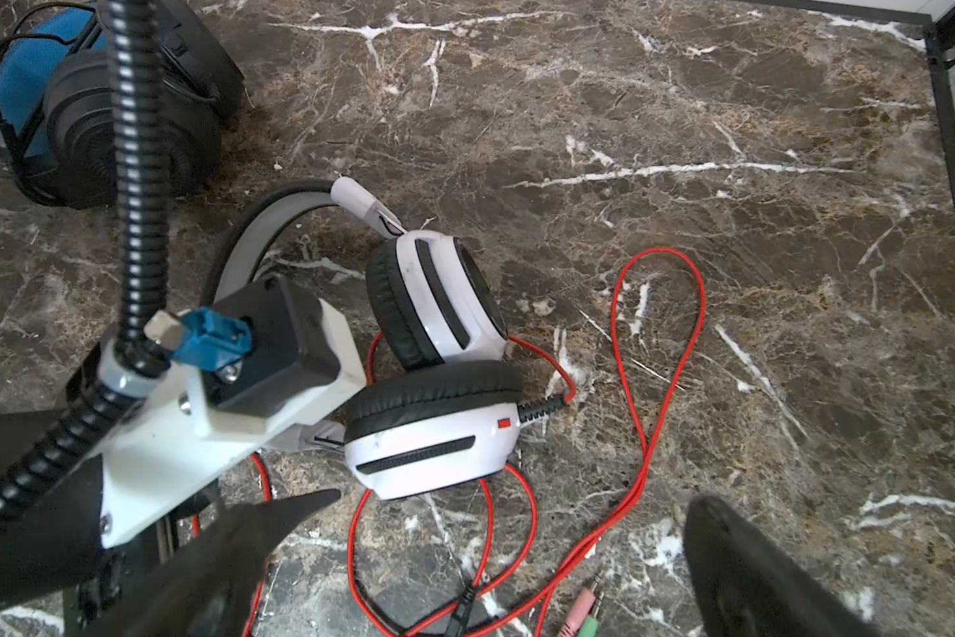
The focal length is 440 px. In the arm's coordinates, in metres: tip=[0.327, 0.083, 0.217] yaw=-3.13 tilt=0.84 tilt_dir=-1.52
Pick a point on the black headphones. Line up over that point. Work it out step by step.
Black headphones: pixel (61, 167)
Going straight down, the gripper lands at: (482, 484)
Gap right in the image ~ -0.288 m
Gap up in the image ~ 0.185 m
Image right, in the arm's axes = (cos(yaw), sin(yaw)) = (cos(-3.13), sin(-3.13)) = (-1.000, -0.012)
Image up, in the arm's axes = (-sin(yaw), cos(yaw)) = (0.012, -1.000)
Move = gap right * image right + gap up * image up = -0.288 * (-1.000, -0.012) + 0.185 * (0.012, -1.000) = (0.290, -0.182) m
Goal = tip + move = (0.327, 0.083) + (0.290, -0.182) = (0.617, -0.099) m
Distance to move = sqrt(0.290**2 + (-0.182)**2) = 0.342 m
Lined up to begin with (within 0.02 m)? 0.342 >= 0.02, so no
